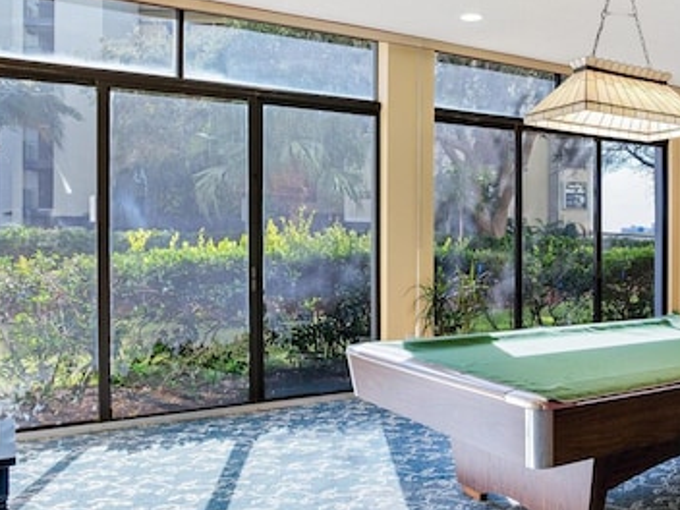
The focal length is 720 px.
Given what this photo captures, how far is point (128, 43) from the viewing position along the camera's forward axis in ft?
17.5

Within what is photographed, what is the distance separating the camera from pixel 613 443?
2491mm

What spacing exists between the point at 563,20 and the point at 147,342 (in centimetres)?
396

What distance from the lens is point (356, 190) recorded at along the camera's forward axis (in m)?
6.12

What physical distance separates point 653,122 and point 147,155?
352 centimetres

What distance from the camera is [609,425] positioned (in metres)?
2.47

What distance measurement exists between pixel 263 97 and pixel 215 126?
44cm

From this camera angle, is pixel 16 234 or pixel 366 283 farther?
pixel 366 283

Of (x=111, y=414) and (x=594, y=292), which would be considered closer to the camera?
(x=111, y=414)

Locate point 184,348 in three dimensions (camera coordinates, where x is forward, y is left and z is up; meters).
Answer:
(5.57, 1.12, -0.69)

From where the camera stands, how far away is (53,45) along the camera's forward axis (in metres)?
5.15

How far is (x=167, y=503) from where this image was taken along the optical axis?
378 cm

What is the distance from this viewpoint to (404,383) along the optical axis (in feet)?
10.2

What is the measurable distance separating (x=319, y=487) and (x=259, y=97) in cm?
309

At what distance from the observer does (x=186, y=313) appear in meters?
5.57

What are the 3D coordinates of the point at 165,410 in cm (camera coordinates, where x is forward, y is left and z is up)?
(551, 124, -112)

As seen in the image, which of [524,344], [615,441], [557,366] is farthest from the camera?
[524,344]

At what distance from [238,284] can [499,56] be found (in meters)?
3.19

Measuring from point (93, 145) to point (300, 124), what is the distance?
5.04 feet

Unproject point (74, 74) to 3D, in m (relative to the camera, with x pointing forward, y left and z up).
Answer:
(5.18, 1.77, 1.23)

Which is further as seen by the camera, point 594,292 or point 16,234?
point 594,292

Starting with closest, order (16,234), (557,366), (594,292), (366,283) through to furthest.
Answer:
(557,366), (16,234), (366,283), (594,292)

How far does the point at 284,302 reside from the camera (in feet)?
19.2
